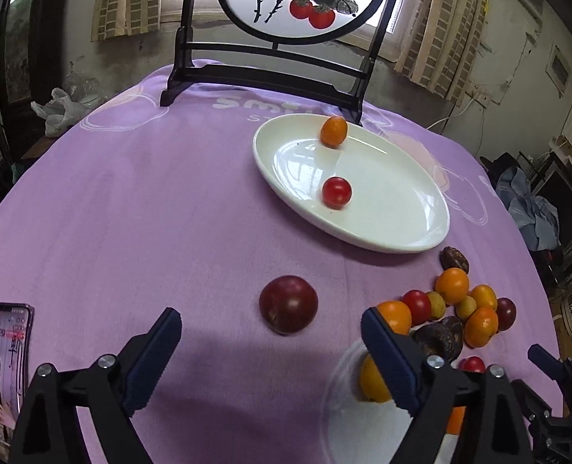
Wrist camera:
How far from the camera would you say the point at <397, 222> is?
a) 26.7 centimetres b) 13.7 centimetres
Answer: a)
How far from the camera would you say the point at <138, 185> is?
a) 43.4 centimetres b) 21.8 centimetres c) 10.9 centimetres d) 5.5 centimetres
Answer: b)
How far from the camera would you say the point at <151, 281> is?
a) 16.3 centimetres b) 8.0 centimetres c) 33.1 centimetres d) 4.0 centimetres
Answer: a)
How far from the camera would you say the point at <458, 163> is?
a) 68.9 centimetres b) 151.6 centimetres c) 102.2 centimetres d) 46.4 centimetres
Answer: d)
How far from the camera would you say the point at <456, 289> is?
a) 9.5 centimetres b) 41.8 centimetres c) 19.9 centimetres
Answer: c)
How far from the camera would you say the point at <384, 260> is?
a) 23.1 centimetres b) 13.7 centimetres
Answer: a)
